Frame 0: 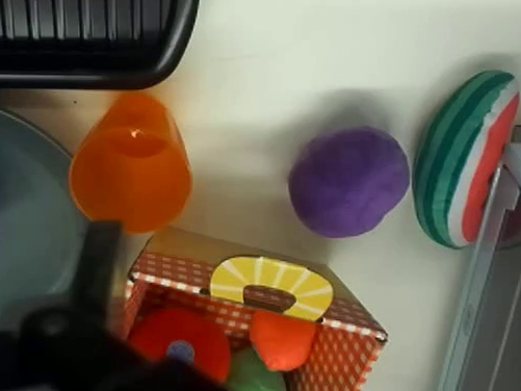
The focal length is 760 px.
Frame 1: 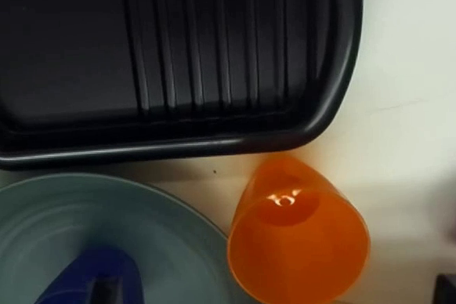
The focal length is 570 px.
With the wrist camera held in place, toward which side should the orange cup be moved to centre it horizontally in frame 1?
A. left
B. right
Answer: A.
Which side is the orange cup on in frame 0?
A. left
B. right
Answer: A.
